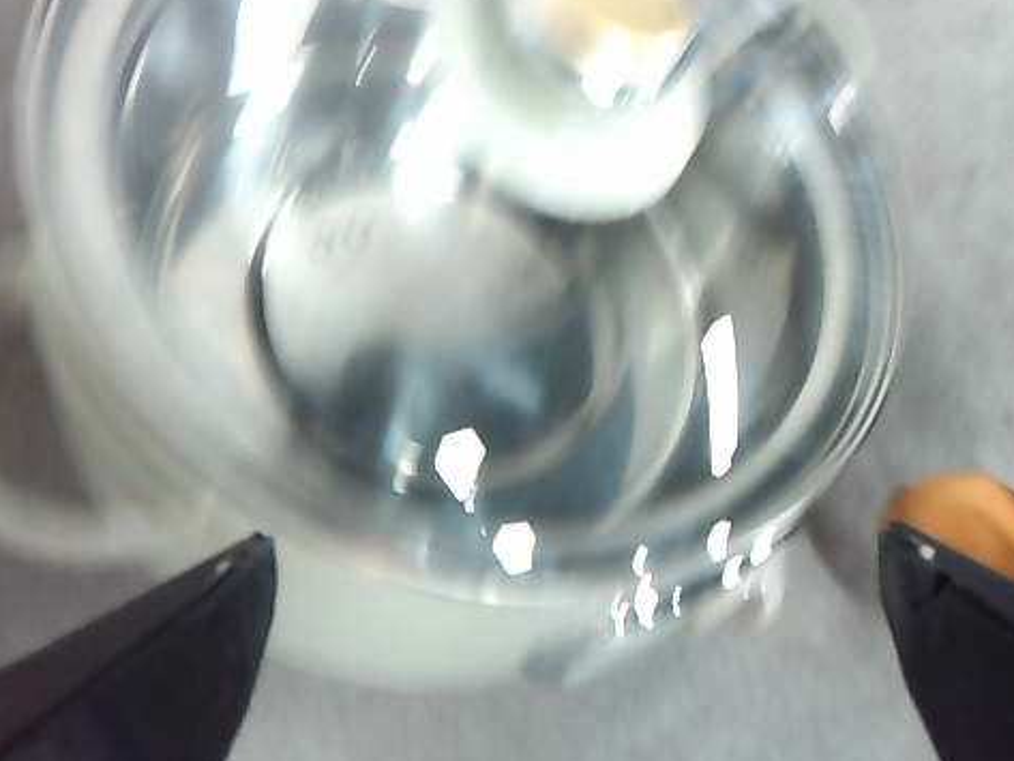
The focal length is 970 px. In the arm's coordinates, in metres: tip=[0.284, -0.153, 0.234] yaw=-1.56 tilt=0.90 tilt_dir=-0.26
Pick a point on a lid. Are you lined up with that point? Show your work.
Lid: at (455, 234)
Where the gripper would land, going straight down: (360, 756)
Error right in the image ≈ 0.013 m
Error up in the image ≈ 0.193 m
Image right, in the arm's axes = (cos(yaw), sin(yaw)) = (cos(-1.56), sin(-1.56)) = (0.011, -1.000)
Image up, in the arm's axes = (-sin(yaw), cos(yaw)) = (1.000, 0.011)
Move = error right * image right + error up * image up = 0.013 * (0.011, -1.000) + 0.193 * (1.000, 0.011) = (0.193, -0.011) m
New position = tip + move = (0.284, -0.153) + (0.193, -0.011) = (0.477, -0.164) m
Distance to move = sqrt(0.193^2 + (-0.011)^2) = 0.193 m
Lined up (within 0.02 m)? 0.193 >= 0.02, so no
